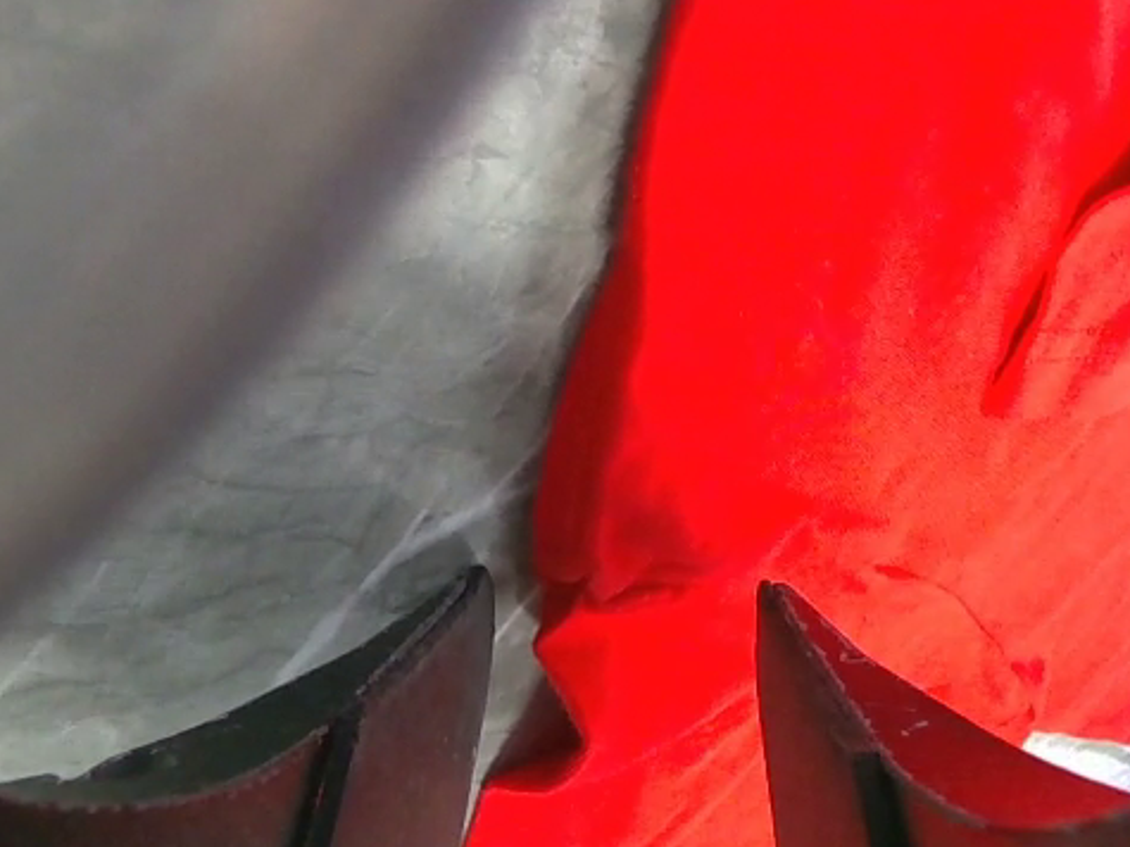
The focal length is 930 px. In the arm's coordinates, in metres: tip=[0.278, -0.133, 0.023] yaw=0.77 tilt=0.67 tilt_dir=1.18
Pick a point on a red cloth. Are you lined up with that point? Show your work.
Red cloth: pixel (1002, 336)
Where the gripper would land if lowered vertically: (606, 582)
Gap right in the picture ≈ 0.100 m
Gap up in the picture ≈ 0.014 m
Picture right, in the arm's axes = (cos(yaw), sin(yaw)) = (cos(0.77), sin(0.77)) = (0.718, 0.696)
Picture up, in the arm's axes = (-sin(yaw), cos(yaw)) = (-0.696, 0.718)
Move = gap right · picture right + gap up · picture up = 0.100 · (0.718, 0.696) + 0.014 · (-0.696, 0.718) = (0.062, 0.080) m
Goal = tip + move = (0.278, -0.133) + (0.062, 0.080) = (0.340, -0.053) m
Length of the move = √(0.062² + 0.080²) = 0.101 m
Lined up (within 0.02 m)? 0.101 ≥ 0.02, so no
